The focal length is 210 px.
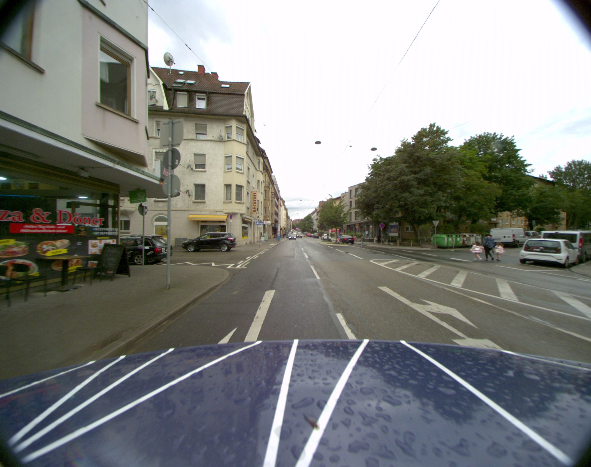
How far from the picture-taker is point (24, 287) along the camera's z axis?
426cm

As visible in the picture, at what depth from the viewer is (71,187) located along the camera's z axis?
5.32 metres

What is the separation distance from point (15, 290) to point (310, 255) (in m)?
13.1

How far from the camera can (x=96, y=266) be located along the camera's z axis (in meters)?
5.68

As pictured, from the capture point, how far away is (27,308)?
164 inches

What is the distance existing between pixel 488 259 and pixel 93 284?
18726 millimetres

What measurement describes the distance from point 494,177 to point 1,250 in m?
53.5

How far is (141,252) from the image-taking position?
10683 millimetres

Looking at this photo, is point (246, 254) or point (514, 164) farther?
point (514, 164)

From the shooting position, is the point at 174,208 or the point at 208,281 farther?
the point at 174,208

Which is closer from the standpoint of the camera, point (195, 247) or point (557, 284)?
point (557, 284)

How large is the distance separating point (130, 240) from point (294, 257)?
9057 mm

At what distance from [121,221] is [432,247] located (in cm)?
3776

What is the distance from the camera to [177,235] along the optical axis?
21.5 metres

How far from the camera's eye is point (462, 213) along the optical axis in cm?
2821

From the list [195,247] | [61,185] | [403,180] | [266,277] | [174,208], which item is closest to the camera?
[61,185]

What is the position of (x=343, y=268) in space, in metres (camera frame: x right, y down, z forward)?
(2.19, 1.54, 9.77)

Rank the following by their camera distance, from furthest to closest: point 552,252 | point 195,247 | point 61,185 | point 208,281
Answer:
point 195,247 > point 552,252 > point 208,281 > point 61,185

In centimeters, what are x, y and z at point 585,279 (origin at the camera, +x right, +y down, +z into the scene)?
(1172, 178, 843)

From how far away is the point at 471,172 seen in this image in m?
32.2

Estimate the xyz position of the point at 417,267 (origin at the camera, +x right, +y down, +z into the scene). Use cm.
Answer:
(595, 157, 1025)

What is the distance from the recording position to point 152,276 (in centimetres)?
745

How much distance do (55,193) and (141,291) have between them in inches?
166
